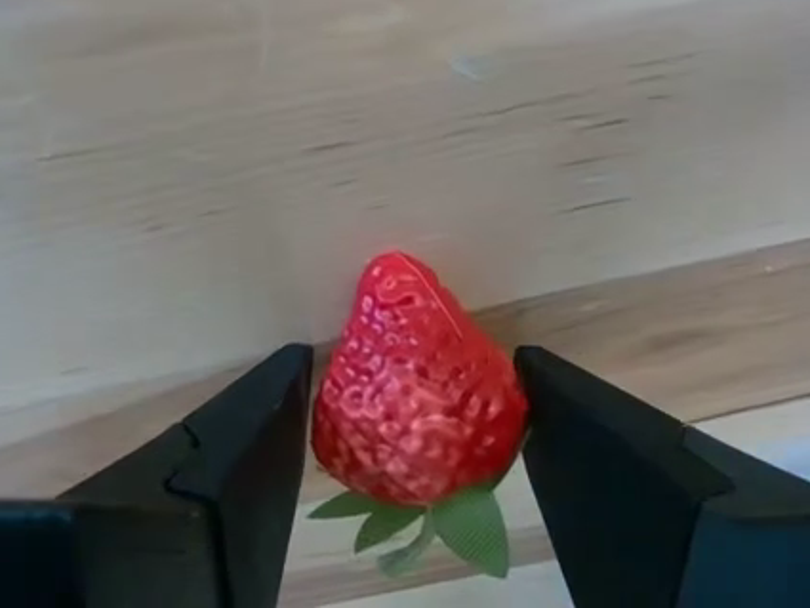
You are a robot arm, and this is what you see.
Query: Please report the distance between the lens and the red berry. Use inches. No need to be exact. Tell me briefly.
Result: Somewhere near 3 inches.
